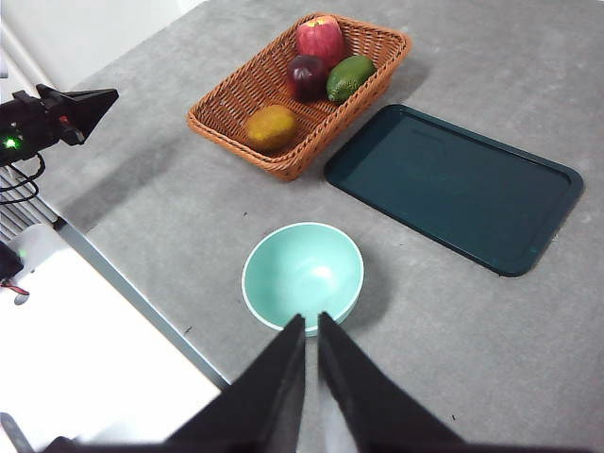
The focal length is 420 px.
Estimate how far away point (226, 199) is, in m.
0.556
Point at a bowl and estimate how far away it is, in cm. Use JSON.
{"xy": [302, 274], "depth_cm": 46.4}
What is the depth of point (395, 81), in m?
0.634
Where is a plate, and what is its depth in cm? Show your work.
Pixel: (453, 183)
Edge pixels: (359, 130), (556, 232)
Span in pixels = √((556 - 359)² + (232 - 130)²) = 222 px
True span ≈ 26.9 cm
Depth = focal length · true span / span in pixels = 420 · 26.9 / 222 = 50.9 cm
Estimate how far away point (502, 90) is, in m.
0.585
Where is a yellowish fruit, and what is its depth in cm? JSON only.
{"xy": [271, 126], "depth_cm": 54.1}
